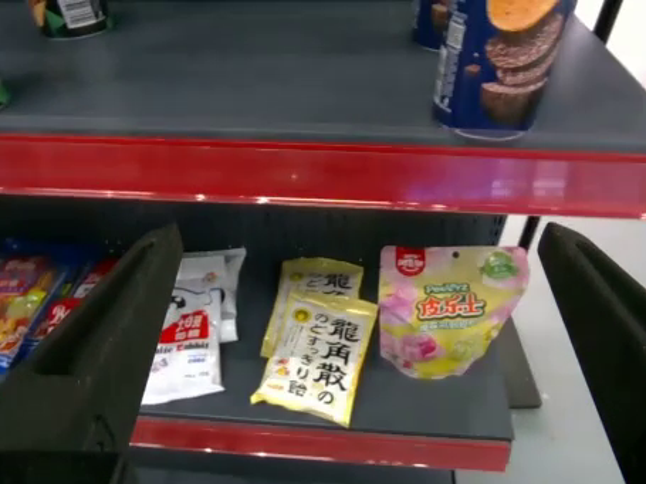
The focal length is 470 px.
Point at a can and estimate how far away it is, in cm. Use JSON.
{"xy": [504, 33], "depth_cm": 24.2}
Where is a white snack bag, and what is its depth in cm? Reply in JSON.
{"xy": [183, 378], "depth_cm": 63.4}
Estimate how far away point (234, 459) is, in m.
0.978
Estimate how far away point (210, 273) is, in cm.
72.0
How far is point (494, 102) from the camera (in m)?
0.270
